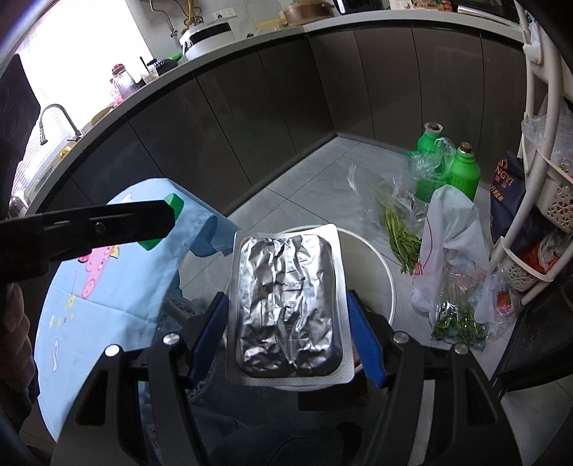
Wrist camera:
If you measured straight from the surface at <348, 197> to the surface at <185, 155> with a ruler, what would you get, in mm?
About 767mm, straight-line.
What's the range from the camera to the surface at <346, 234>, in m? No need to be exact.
About 0.26m.
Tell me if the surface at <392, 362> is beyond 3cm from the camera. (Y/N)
Y
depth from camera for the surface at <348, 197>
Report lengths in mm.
The camera is 978mm from the surface at <348, 197>.
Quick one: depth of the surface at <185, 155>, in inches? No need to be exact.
34in, roughly.
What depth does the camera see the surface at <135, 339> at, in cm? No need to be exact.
Its depth is about 14cm.
